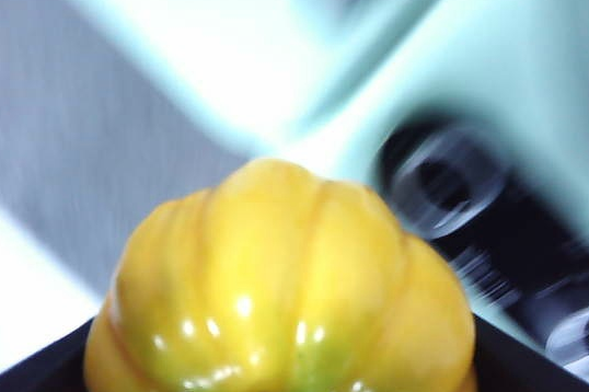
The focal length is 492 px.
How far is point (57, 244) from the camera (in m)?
0.301
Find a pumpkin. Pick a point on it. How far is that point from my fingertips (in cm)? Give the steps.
Where the fingertips would meet: pixel (285, 319), depth ≈ 12.3 cm
Pumpkin: pixel (284, 324), depth ≈ 7.6 cm
Ahead = object depth - fingertip depth = 7.6 - 12.3 = -4.7 cm
Right of the fingertips ≈ -0.1 cm
Down from the fingertips ≈ -1.1 cm
Distance = √(ahead² + right² + down²) = √((-4.7)² + (-0.1)² + (-1.1)²) = 4.8 cm
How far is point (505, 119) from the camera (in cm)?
19.3
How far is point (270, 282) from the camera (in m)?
0.077
